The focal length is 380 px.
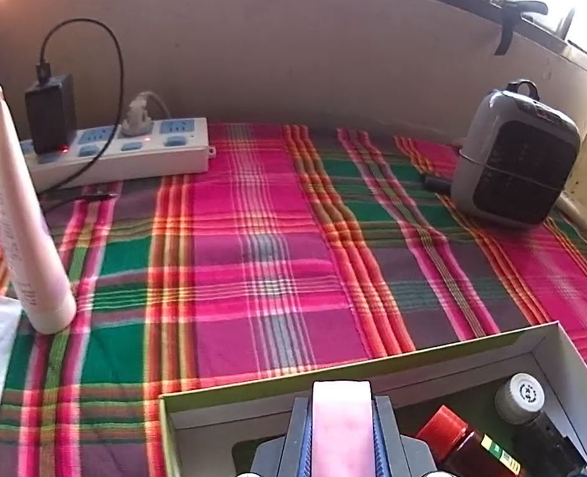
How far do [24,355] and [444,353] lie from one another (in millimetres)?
238

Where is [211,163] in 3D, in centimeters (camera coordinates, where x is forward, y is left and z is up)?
(35.5, 7.8, 7.3)

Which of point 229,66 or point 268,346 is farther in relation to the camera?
point 229,66

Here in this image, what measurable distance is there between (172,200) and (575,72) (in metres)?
0.587

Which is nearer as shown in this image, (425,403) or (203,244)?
(425,403)

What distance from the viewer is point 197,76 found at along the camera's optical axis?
43.9 cm

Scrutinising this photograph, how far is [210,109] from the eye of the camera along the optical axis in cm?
46.4

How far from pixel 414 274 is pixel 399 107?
0.972 ft

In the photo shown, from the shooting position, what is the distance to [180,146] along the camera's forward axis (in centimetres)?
32.3

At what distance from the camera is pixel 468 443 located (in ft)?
0.457

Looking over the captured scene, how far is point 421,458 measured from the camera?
77 millimetres

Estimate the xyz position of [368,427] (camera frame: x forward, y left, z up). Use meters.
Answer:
(0.094, -0.020, -0.051)

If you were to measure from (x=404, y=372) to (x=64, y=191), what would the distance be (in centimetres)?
31.2

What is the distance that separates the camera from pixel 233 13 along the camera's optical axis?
0.399 metres

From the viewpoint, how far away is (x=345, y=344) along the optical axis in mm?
214

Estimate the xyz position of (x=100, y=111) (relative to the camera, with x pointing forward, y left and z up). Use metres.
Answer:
(0.439, 0.253, 0.175)

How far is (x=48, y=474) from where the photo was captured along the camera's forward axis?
130 mm

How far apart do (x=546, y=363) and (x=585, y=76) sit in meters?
0.507

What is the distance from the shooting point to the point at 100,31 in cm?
38.4

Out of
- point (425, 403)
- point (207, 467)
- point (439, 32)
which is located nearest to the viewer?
point (207, 467)

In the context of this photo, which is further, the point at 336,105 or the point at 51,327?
the point at 336,105

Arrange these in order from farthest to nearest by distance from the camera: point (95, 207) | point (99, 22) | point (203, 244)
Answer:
1. point (99, 22)
2. point (95, 207)
3. point (203, 244)

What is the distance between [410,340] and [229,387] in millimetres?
125
